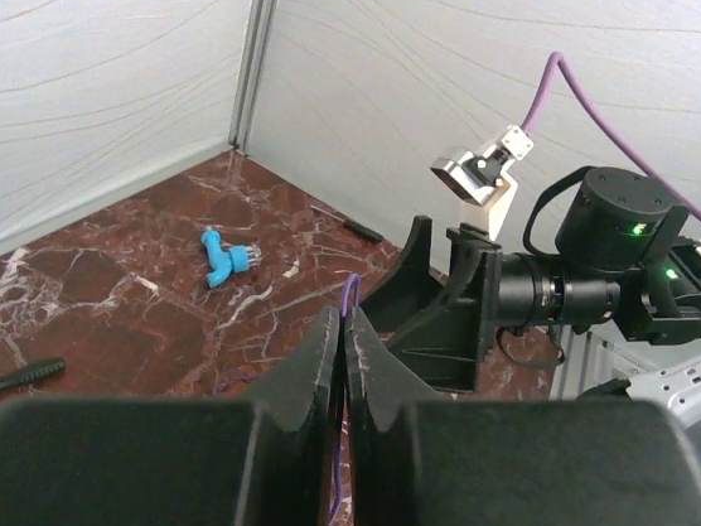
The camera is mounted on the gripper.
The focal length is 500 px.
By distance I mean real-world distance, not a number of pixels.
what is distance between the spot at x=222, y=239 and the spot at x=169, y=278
approx 0.118 m
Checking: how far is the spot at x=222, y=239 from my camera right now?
I'd say 0.760 m.
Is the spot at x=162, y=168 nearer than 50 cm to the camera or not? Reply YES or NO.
NO.
